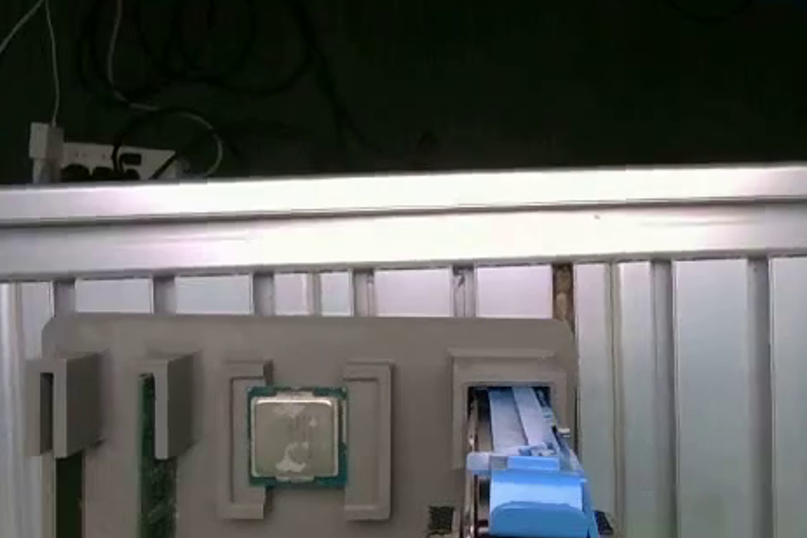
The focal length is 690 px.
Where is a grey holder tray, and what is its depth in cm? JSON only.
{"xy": [400, 340], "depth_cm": 26.9}
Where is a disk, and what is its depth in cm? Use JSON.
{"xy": [522, 415], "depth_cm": 19.4}
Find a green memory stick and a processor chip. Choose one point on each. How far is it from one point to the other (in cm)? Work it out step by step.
Green memory stick: pixel (150, 505), depth ≈ 25.0 cm
Processor chip: pixel (295, 436), depth ≈ 25.6 cm
Offset across the image ≈ 5.7 cm
Depth offset = 25.6 - 25.0 = 0.6 cm
Total distance = √(offset across the image² + depth offset²) = √(5.7² + 0.6²) = 5.7 cm
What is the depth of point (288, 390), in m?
0.260
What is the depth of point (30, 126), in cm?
109.6
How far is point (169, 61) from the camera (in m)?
1.101
